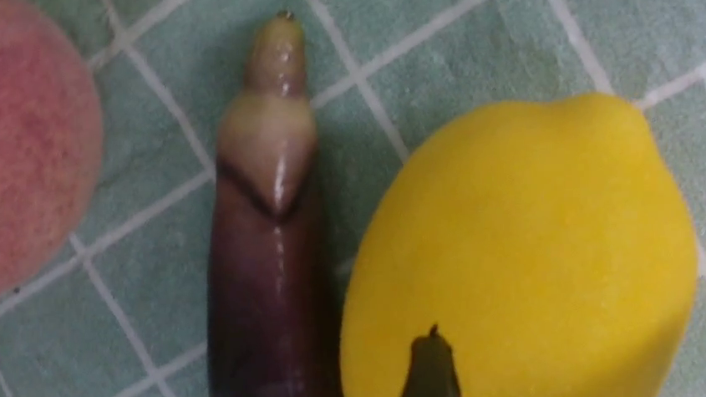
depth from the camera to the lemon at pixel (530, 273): 5.0 inches
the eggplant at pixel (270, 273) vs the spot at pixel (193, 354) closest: the eggplant at pixel (270, 273)
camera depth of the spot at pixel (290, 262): 6.8 inches
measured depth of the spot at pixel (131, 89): 7.9 inches
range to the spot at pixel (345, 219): 7.7 inches
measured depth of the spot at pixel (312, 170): 7.0 inches
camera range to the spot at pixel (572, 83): 6.8 inches
